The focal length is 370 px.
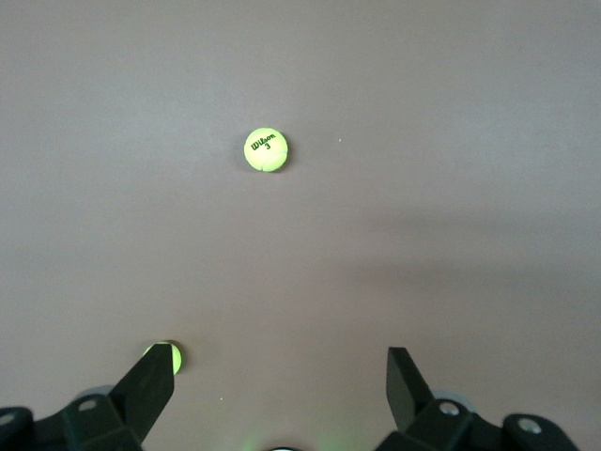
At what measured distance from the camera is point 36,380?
0.70 metres

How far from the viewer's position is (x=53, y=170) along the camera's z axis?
0.64 m

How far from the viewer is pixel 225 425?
710 mm

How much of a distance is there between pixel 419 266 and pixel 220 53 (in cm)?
49.8

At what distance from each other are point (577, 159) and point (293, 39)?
0.52m

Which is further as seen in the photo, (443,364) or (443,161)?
(443,364)

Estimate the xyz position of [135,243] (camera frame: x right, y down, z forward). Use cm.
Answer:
(-30.3, 2.6, 65.5)

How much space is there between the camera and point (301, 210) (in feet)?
2.09

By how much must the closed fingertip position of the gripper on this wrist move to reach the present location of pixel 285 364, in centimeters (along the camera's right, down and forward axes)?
(-2.3, 19.1, 52.1)

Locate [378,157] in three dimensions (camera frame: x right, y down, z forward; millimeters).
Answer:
(128, -123, 619)

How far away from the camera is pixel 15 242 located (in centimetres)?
66.0

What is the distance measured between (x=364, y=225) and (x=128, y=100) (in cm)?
45.9

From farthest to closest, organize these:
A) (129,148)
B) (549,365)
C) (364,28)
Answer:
(549,365) → (129,148) → (364,28)

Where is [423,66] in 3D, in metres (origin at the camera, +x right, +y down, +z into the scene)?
(0.196, -0.268, 0.593)

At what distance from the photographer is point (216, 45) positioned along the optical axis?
0.60m

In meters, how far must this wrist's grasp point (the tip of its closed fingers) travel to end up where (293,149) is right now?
0.50

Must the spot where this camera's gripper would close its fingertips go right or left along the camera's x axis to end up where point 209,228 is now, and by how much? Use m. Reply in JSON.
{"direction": "left", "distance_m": 0.156}

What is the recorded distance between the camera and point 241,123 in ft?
2.02

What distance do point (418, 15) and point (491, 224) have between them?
36.8 cm

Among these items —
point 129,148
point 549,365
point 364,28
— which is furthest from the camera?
point 549,365

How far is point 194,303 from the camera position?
67.0cm

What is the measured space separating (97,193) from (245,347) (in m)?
0.39

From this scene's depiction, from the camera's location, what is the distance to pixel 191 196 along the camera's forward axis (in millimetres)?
638

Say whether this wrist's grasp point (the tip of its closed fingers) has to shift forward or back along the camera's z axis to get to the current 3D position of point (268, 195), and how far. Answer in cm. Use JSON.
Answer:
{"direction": "forward", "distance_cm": 47.1}

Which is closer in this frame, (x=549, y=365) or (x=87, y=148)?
(x=87, y=148)

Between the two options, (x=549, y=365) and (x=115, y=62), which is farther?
(x=549, y=365)

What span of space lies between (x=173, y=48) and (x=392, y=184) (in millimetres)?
432
